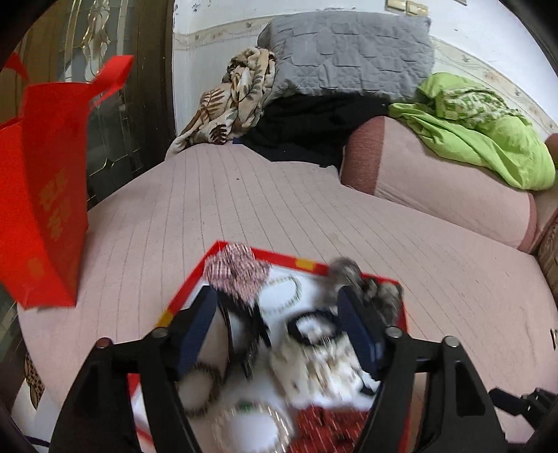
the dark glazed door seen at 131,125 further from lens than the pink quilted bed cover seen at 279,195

Yes

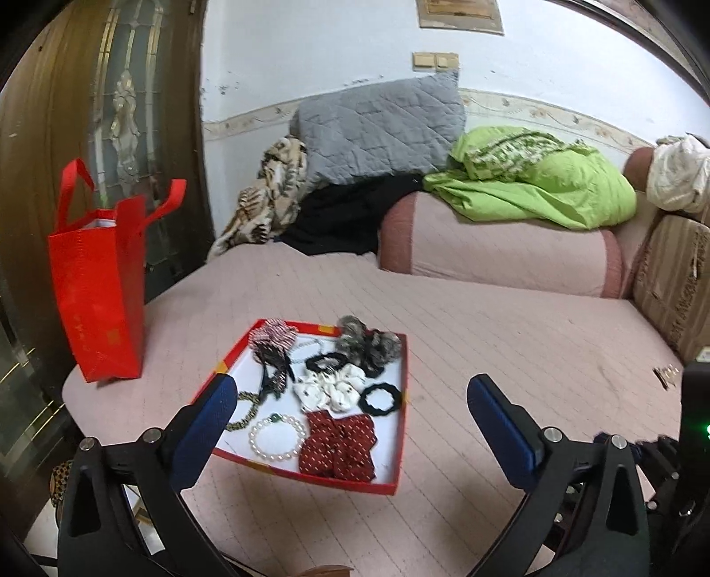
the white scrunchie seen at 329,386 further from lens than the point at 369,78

No

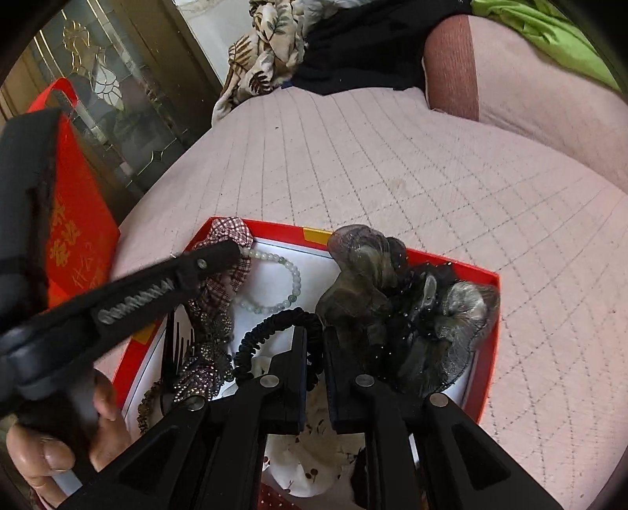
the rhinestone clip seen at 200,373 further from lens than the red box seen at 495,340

Yes

